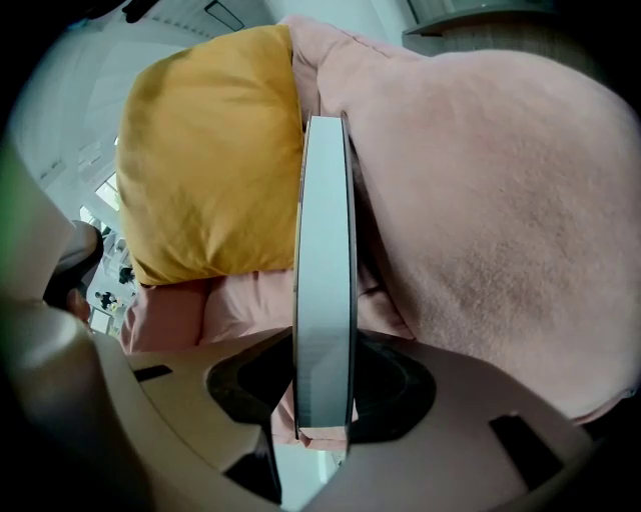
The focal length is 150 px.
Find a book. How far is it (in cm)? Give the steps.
Pixel: (323, 251)
Edge pixels: (293, 287), (356, 288)
Apparent size = √((356 - 293)² + (288 - 287)²) = 63 px
Physical size ≈ 3.5 cm
Depth = focal length · physical size / apparent size = 150 · 3.5 / 63 = 8.3 cm
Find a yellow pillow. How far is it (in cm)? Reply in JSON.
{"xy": [211, 151], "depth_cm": 14.3}
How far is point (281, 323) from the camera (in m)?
0.236
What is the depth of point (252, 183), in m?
0.174
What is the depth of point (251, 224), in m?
0.190
